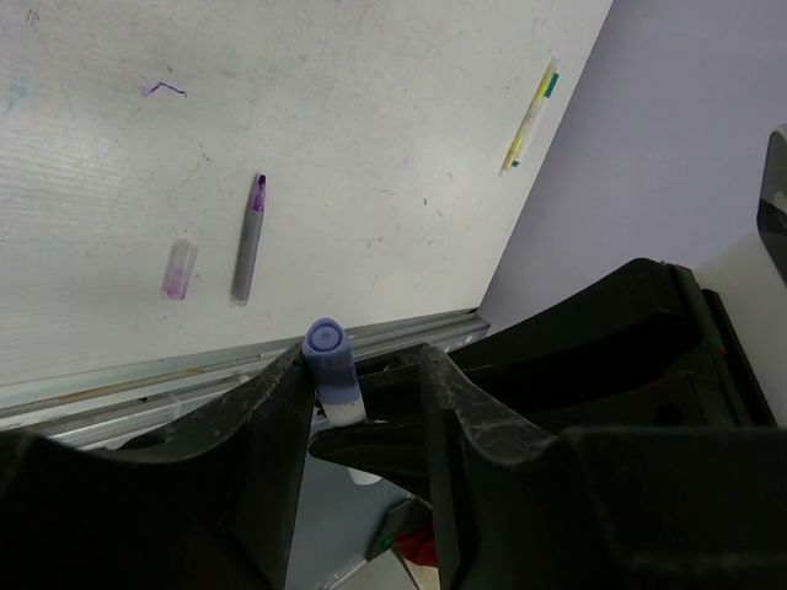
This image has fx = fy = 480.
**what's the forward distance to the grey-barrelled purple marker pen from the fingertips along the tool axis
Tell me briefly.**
0.190 metres forward.

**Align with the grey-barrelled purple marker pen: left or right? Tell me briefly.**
Hmm, left.

